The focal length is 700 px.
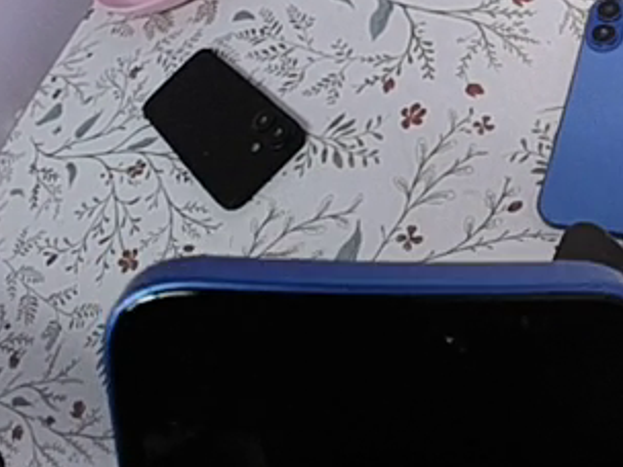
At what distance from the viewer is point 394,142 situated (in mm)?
399

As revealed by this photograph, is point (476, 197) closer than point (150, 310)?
No

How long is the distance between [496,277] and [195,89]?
1.456 feet

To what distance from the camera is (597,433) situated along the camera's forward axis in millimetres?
85

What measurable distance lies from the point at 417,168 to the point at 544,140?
73mm

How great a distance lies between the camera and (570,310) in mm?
79

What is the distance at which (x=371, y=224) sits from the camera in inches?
15.03

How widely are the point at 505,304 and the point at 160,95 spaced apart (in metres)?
0.47

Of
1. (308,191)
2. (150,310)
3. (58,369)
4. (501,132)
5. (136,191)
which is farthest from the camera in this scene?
(136,191)

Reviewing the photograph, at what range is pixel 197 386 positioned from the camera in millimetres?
84

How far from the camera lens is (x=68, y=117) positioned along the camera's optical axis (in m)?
0.57

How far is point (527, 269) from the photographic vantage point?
8.2 centimetres

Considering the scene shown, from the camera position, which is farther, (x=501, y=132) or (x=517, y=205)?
(x=501, y=132)

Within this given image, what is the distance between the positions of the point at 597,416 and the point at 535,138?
0.29 m

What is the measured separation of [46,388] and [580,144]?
1.183 ft

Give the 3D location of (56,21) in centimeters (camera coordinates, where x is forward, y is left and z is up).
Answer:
(70.1, 28.0, 22.5)

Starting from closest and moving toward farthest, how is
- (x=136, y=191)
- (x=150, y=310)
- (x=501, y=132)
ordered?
(x=150, y=310), (x=501, y=132), (x=136, y=191)

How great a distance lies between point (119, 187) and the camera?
1.620ft

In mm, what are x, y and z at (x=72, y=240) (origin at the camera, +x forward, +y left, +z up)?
(492, 174, -8)

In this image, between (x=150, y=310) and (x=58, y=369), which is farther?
(x=58, y=369)

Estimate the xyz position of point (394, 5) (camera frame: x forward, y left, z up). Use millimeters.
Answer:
(451, -57, 153)

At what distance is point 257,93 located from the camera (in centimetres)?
46.2

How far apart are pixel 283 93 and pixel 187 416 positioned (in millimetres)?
392
